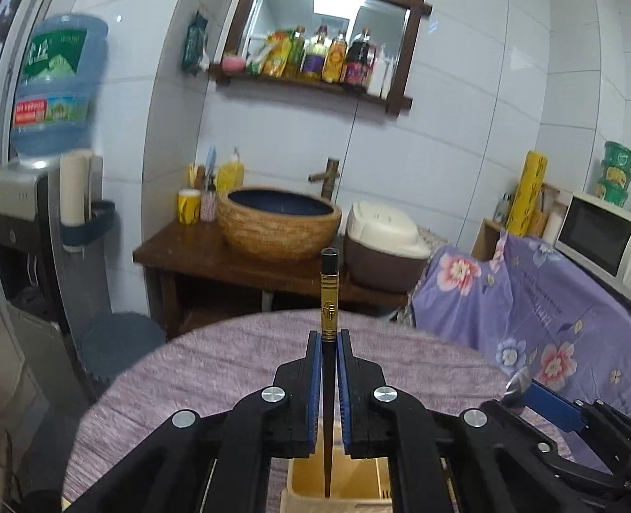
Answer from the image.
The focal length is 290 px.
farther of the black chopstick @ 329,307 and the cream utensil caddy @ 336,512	the cream utensil caddy
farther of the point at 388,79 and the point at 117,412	the point at 388,79
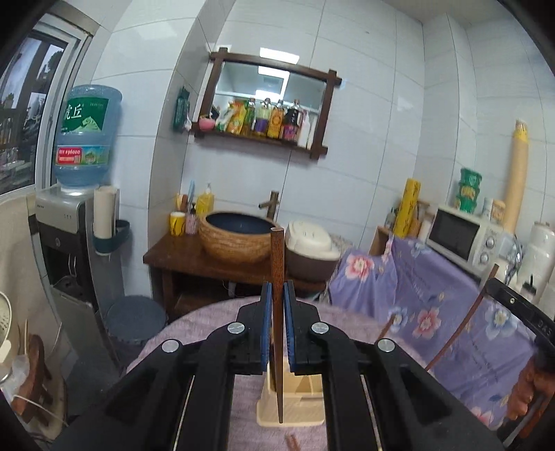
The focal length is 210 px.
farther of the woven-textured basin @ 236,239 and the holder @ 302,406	the woven-textured basin
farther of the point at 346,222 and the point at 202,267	the point at 346,222
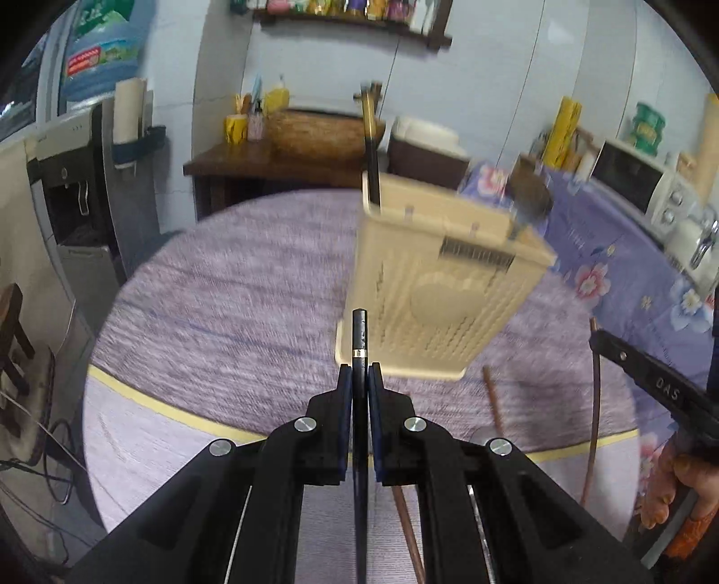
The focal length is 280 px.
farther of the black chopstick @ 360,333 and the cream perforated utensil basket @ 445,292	the cream perforated utensil basket
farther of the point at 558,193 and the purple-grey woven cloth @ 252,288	the point at 558,193
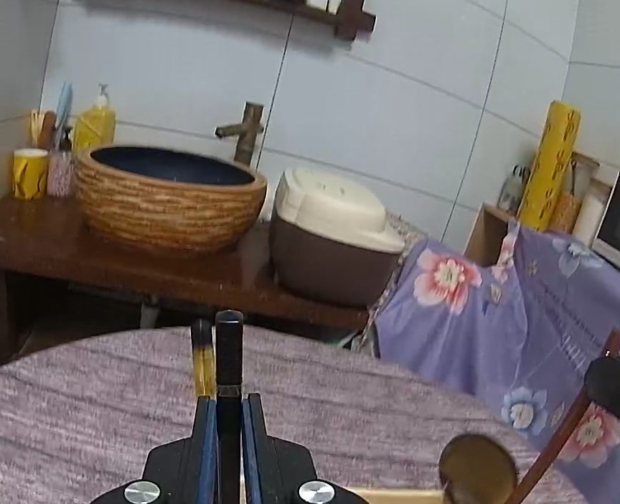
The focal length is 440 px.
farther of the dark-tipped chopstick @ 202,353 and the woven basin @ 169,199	the woven basin
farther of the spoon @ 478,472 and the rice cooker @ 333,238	the rice cooker
